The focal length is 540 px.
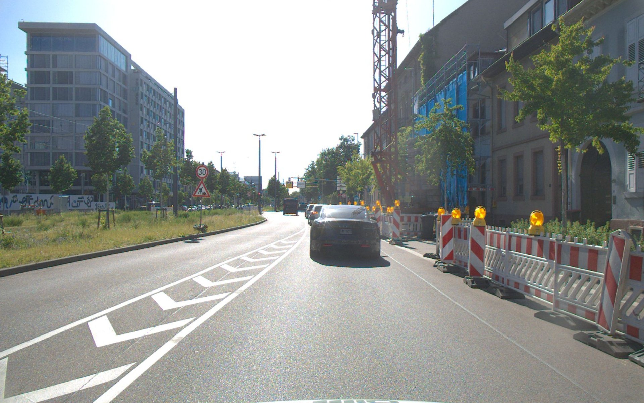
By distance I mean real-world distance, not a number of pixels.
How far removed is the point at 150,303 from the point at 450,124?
22406 mm

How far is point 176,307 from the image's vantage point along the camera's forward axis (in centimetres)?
786

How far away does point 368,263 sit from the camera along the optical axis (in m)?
13.9

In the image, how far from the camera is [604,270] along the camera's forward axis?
6534mm

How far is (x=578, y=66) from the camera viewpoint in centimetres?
1444

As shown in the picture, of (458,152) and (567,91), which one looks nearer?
(567,91)

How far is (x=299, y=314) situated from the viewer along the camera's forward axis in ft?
24.6

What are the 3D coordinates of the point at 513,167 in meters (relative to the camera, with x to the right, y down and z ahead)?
(9.70, -1.55, 28.21)

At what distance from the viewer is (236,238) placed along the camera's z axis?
72.3 ft

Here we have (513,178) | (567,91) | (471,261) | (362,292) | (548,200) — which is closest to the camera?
(362,292)

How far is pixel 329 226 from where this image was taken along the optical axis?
1420cm

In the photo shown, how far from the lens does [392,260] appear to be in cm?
1491

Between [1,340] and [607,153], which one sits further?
[607,153]

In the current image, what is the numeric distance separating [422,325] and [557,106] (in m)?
9.85

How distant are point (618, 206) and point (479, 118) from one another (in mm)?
15219

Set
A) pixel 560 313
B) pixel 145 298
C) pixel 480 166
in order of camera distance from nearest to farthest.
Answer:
1. pixel 560 313
2. pixel 145 298
3. pixel 480 166

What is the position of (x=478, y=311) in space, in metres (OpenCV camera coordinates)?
(2.23, 1.58, 7.98)

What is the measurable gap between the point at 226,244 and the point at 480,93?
20443 mm

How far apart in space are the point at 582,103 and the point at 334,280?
861cm

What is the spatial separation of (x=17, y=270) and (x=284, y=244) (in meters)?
10.4

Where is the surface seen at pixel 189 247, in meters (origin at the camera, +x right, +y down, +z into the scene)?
(-4.55, 1.53, 17.91)

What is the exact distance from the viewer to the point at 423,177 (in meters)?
31.3
